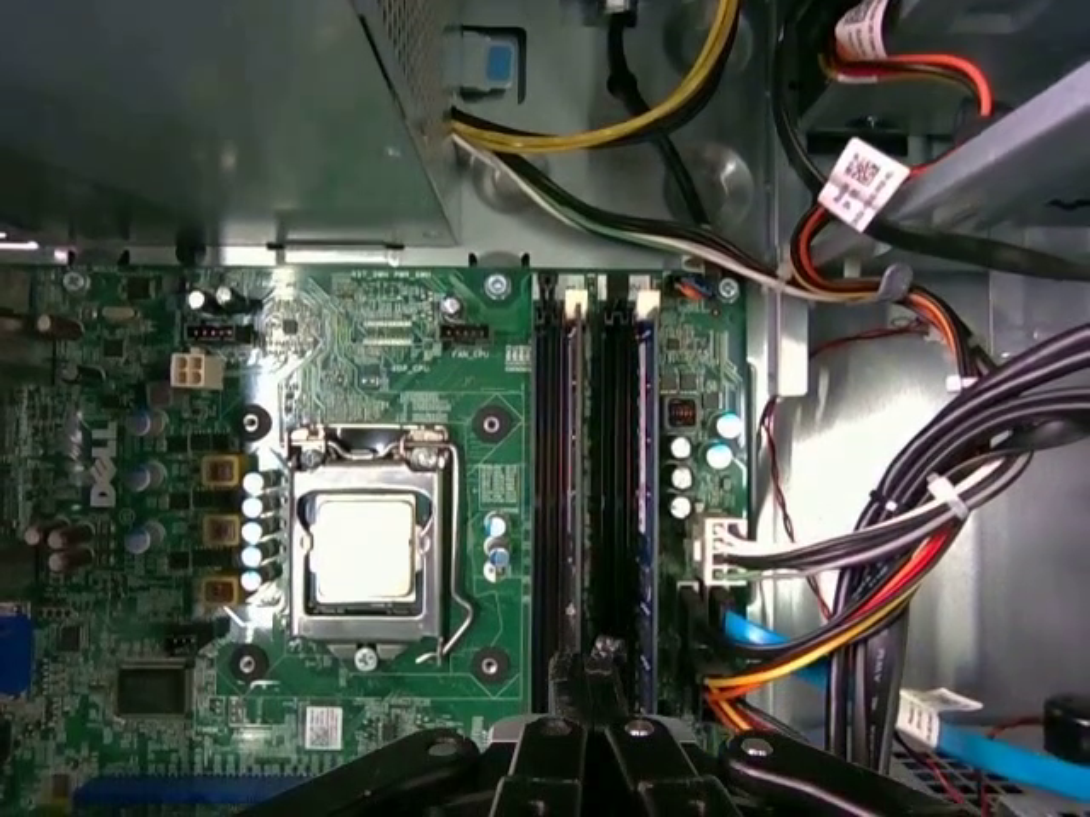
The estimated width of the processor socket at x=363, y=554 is 3.2 cm.
